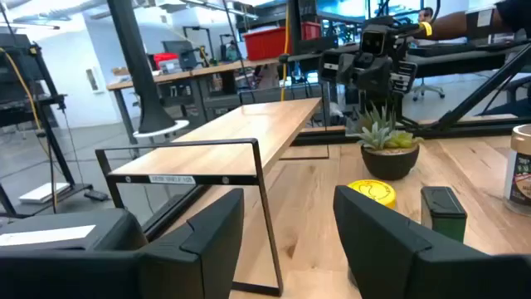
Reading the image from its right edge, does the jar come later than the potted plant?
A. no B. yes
A.
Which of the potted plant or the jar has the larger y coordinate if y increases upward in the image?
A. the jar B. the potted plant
B.
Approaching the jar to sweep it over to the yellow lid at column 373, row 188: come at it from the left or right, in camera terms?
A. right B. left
A.
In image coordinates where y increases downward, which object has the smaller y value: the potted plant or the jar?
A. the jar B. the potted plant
B.
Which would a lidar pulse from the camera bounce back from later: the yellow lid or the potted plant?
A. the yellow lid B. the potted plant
B.
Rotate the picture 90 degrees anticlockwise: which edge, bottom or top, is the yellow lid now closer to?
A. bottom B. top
B.
